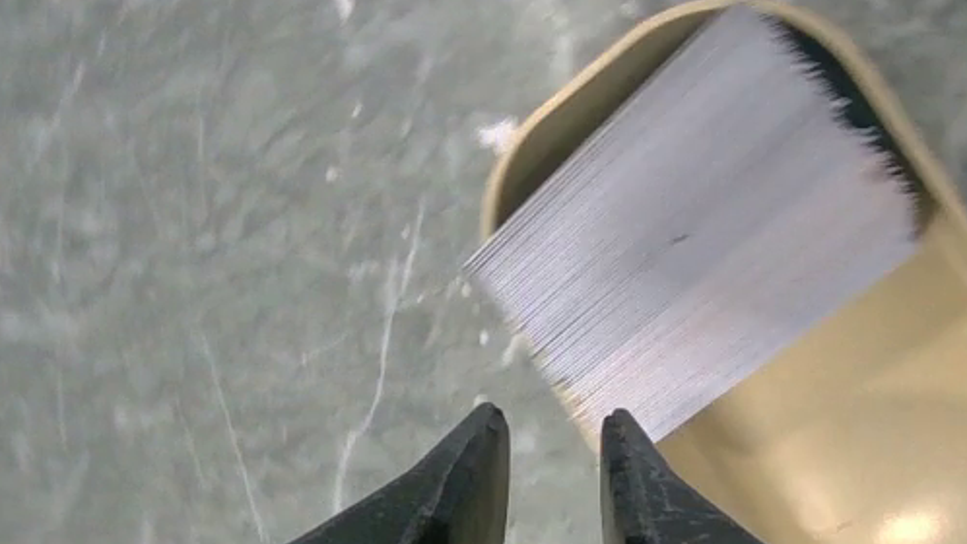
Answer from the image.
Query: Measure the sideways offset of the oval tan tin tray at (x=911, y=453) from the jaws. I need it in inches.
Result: 3.6 in right.
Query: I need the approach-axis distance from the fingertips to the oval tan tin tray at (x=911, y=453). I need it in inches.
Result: Roughly 1.3 in.
